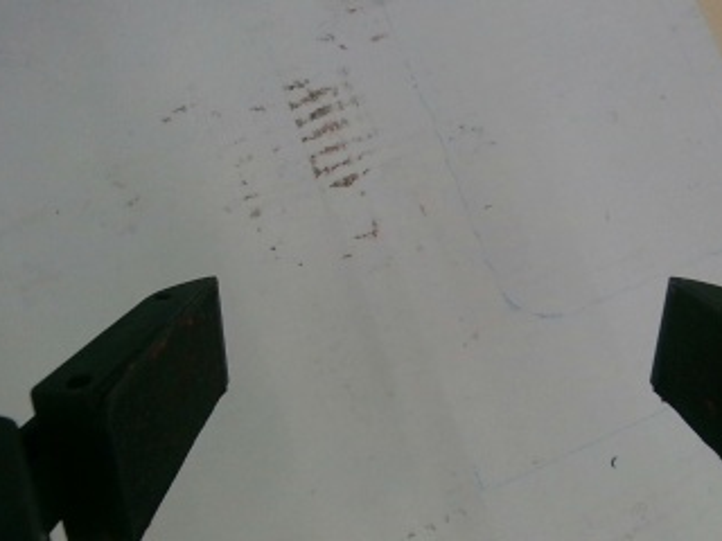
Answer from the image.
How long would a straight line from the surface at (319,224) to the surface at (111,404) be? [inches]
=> approximately 8.9 in
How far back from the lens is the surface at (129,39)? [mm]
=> approximately 297 mm
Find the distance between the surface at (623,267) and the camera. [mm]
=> approximately 287 mm
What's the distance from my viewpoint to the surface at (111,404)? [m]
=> approximately 0.063 m
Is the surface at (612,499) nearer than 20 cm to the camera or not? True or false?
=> false
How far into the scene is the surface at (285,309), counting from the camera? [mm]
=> approximately 276 mm
